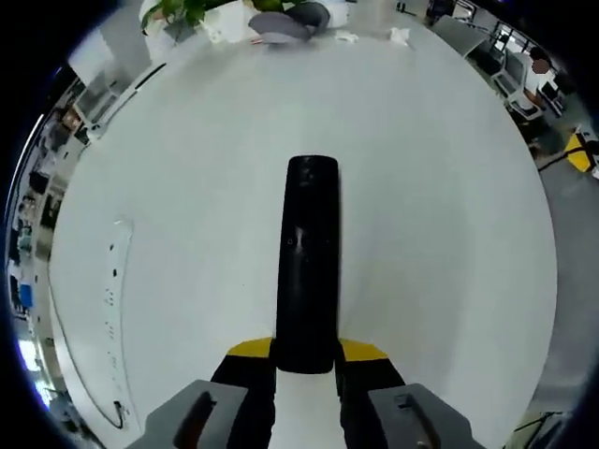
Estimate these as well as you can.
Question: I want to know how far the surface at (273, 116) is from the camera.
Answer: approx. 169 mm

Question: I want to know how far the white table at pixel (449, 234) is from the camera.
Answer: approx. 134 mm

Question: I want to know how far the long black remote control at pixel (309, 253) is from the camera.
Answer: approx. 115 mm

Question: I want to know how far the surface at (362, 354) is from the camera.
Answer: approx. 81 mm

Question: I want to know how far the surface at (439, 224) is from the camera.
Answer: approx. 137 mm

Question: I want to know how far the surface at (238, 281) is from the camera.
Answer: approx. 136 mm

